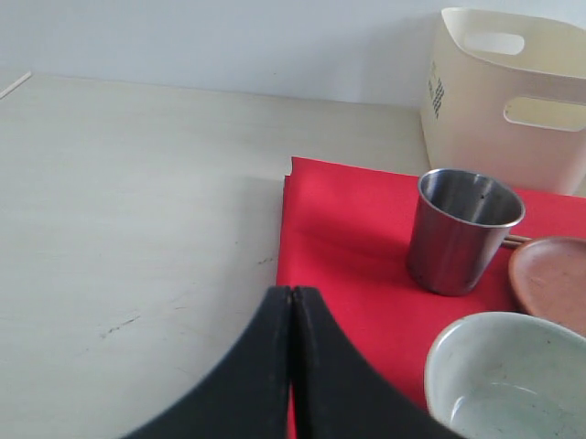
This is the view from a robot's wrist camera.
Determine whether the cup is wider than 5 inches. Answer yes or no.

no

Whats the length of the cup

4 inches

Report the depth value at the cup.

15 inches

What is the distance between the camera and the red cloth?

16 inches

